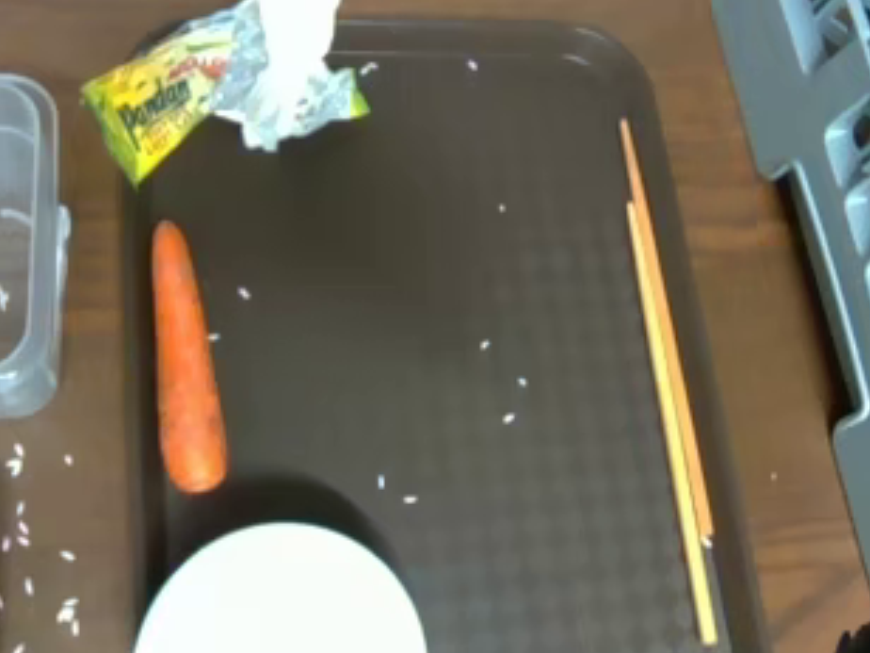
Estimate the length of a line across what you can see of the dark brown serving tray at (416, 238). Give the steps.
True span ≈ 30.4 cm
Opposite edges: (133, 463), (706, 362)
Span in the image = √((706 − 133)² + (463 − 362)²) = 582 px
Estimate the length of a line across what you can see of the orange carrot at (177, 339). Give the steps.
True span ≈ 13.3 cm
Opposite edges: (159, 225), (201, 490)
Span in the image = √((201 − 159)² + (490 − 225)²) = 268 px
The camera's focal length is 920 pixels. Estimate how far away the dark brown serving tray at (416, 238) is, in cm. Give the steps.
Distance from the camera = focal length × true span / span in the image = 920 × 30.4 / 582 = 48.1 cm
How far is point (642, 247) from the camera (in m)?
0.52
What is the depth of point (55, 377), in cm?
42.0
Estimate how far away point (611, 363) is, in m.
0.49
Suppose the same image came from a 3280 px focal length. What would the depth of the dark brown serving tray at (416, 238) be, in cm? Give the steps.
Distance from the camera = focal length × true span / span in the image = 3280 × 30.4 / 582 = 171.3 cm
